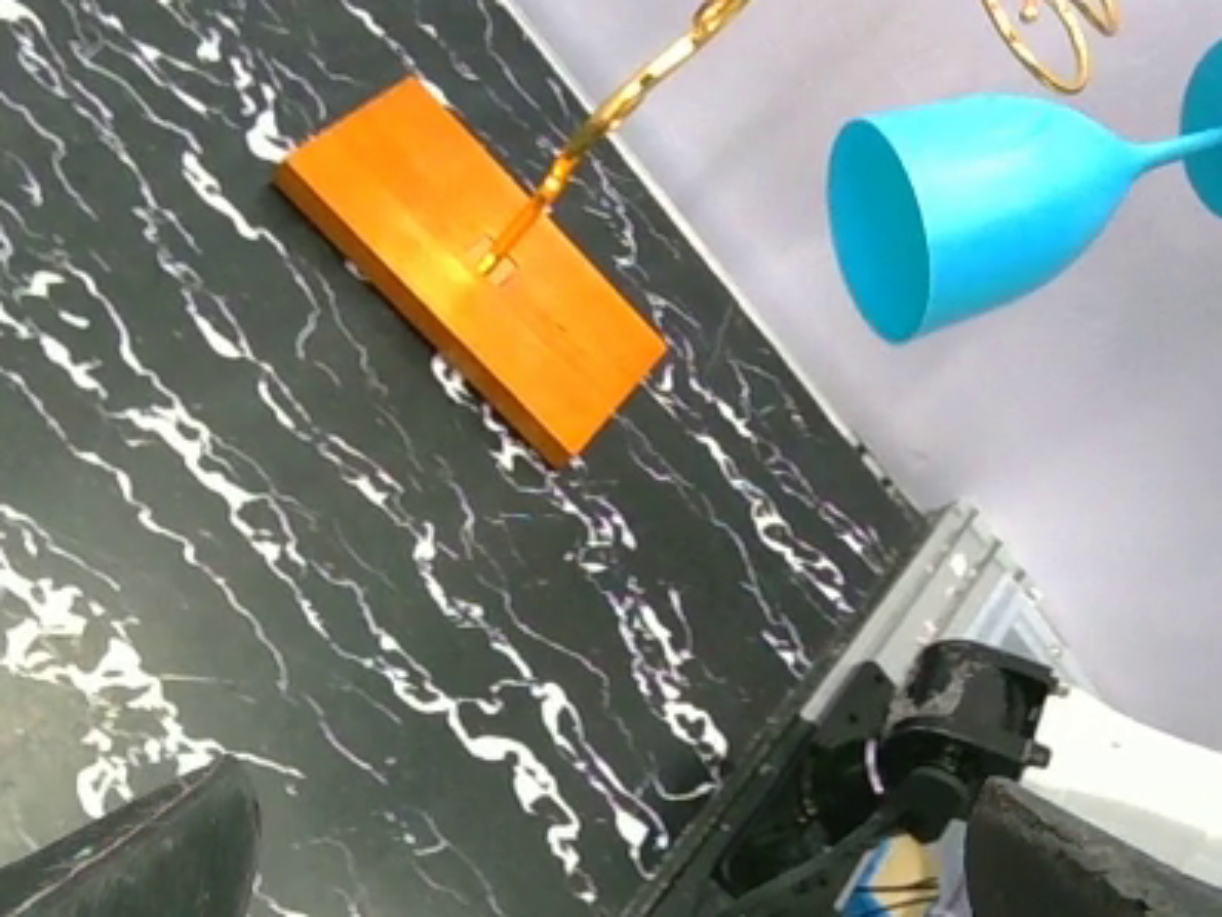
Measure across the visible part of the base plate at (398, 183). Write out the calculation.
Actual span ≈ 21.1 cm
Edges: (338, 121), (617, 409)
Span in the image = √((617 − 338)² + (409 − 121)²) = 401 px
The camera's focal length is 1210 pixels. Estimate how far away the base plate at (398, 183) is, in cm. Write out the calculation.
Depth = focal length × actual span ÷ span in the image = 1210 × 21.1 ÷ 401 = 63.7 cm
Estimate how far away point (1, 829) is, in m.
0.446
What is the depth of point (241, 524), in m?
0.545
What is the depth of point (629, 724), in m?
0.635
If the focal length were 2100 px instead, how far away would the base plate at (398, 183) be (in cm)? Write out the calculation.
Depth = focal length × actual span ÷ span in the image = 2100 × 21.1 ÷ 401 = 110.5 cm
